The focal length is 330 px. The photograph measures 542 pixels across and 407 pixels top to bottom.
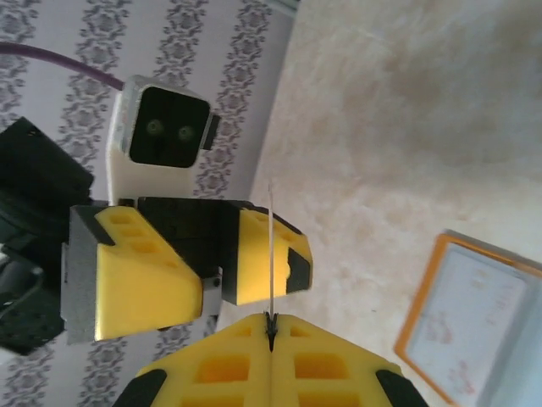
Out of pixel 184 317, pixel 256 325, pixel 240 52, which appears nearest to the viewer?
pixel 256 325

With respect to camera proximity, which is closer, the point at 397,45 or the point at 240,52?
the point at 397,45

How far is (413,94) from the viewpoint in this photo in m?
0.318

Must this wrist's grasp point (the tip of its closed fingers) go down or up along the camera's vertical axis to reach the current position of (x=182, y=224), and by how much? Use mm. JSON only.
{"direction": "up", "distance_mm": 25}

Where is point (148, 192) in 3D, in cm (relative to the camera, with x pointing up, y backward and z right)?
(0.8, -19.0, -7.0)

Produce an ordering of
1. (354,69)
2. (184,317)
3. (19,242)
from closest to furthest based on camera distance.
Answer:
1. (184,317)
2. (19,242)
3. (354,69)

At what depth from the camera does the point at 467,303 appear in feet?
0.709

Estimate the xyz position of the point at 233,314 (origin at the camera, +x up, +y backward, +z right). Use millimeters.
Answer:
(-205, -638, -73)

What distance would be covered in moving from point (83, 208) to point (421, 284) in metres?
0.241

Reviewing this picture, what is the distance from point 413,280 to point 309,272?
0.156 m

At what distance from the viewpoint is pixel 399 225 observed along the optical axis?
0.301 metres

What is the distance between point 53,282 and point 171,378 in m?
0.221

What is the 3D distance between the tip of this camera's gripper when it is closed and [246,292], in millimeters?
100

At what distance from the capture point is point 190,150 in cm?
19.4

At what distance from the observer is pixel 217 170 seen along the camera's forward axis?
2.387 feet

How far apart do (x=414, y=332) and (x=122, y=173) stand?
23.5 cm

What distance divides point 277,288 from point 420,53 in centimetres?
28.1

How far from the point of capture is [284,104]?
0.619 m

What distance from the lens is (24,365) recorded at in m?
0.645

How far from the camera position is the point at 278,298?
485 mm

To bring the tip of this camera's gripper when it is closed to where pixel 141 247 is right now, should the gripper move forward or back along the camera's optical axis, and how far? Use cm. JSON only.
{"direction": "forward", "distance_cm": 3.3}

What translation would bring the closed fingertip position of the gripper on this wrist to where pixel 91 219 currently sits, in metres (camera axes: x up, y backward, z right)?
(0.031, -0.038, -0.072)

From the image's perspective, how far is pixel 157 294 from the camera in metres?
0.115

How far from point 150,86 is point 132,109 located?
0.57 inches

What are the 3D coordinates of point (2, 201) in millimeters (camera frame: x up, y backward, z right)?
(3, -197, -161)

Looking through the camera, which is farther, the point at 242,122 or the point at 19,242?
the point at 242,122

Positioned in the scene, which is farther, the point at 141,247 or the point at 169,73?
the point at 169,73
